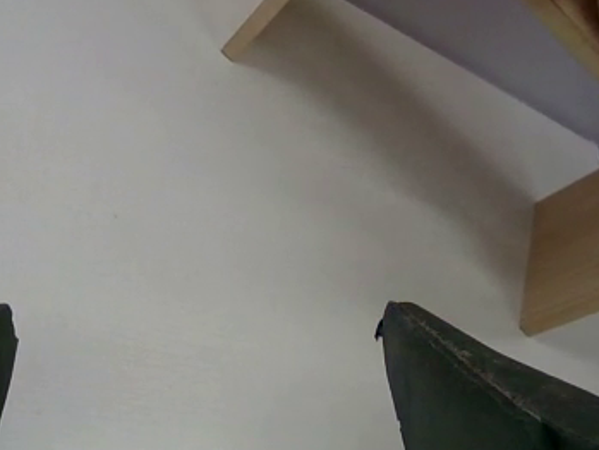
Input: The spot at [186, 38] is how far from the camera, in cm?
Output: 55.3 centimeters
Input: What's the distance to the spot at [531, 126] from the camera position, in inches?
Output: 35.7 inches
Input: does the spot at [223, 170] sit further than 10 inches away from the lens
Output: Yes
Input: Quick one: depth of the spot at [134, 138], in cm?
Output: 47.1 centimeters
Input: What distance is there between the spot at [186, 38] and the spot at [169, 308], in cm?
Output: 24.5 centimeters
